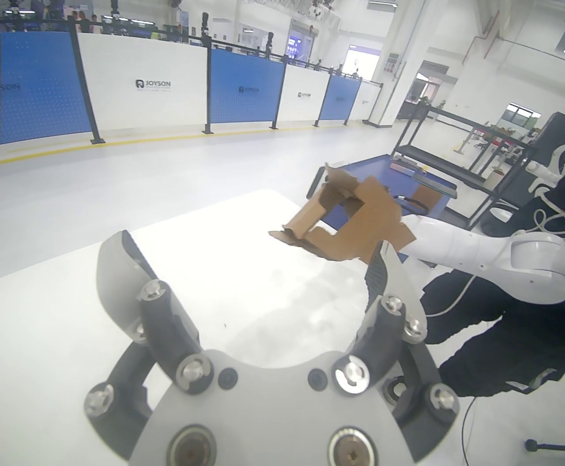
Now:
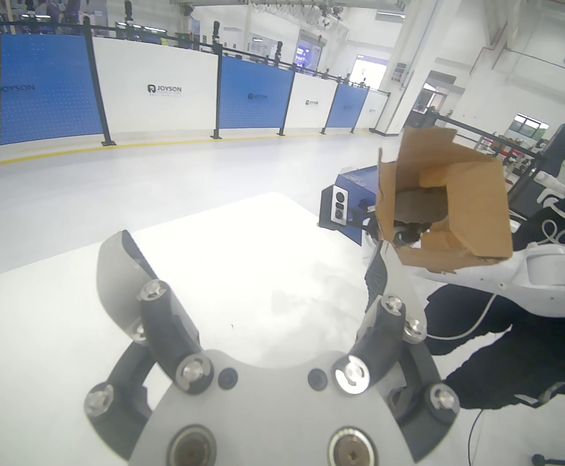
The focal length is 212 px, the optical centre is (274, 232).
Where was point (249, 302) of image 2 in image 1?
[244, 301]
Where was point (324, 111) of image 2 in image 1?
[316, 104]
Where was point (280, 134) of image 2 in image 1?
[272, 127]
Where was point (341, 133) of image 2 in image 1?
[334, 126]
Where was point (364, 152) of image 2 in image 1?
[358, 144]
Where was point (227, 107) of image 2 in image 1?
[219, 101]
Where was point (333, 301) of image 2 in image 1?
[327, 297]
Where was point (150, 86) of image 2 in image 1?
[138, 81]
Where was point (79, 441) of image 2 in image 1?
[80, 444]
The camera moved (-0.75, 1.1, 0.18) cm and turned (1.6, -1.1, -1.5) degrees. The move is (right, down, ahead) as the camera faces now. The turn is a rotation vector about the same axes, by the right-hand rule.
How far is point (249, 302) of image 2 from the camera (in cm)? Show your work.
In image 1: (244, 301)
Lens distortion: small
With the camera's turn undone = (244, 301) rotated by (-1.6, 1.1, 1.5) degrees = (246, 307)
Disparity in y = 307 - 302 = 5 px, too small to triangulate
Depth ~ 48.6 cm
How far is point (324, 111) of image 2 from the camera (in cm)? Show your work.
In image 1: (316, 104)
Lens distortion: small
With the camera's turn undone = (316, 104) rotated by (-1.6, 1.1, 1.5) degrees = (323, 113)
Disparity in y = 113 - 111 = 2 px, too small to triangulate
Depth ~ 440.7 cm
